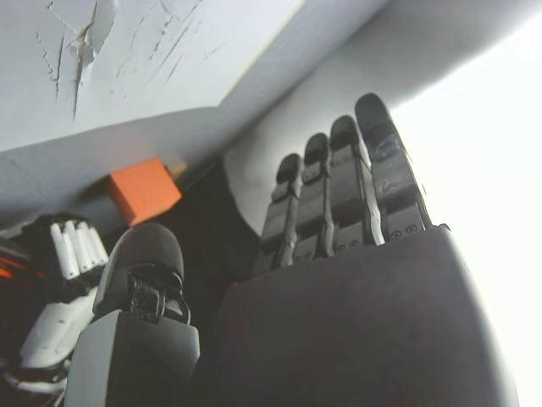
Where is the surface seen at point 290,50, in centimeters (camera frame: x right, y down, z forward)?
(0.0, -16.0, 26.8)

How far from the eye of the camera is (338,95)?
369mm

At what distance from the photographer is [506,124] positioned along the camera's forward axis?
0.294m

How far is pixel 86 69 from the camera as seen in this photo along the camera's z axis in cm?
14.1

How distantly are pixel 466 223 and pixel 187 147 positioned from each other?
387 millimetres

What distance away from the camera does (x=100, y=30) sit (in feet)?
0.405

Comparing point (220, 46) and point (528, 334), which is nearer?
point (220, 46)

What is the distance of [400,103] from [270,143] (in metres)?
0.205

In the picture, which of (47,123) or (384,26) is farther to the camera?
(384,26)

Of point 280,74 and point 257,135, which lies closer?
point 280,74

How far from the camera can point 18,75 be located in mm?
120

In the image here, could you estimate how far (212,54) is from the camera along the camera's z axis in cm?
19.4

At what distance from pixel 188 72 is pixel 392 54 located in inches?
9.38

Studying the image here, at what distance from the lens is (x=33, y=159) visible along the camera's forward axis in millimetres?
195

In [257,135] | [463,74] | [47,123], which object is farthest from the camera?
[257,135]

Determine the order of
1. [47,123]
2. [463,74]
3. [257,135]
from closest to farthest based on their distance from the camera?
[47,123], [463,74], [257,135]

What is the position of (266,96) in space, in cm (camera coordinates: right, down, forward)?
(-3.0, -15.3, 35.5)

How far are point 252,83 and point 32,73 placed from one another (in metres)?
0.202

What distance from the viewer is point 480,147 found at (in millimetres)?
320

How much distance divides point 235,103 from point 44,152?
0.613 feet

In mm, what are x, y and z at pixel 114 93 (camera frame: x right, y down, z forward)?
(-110, -77, 174)

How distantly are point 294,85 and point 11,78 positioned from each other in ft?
1.043

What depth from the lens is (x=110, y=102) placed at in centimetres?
18.0
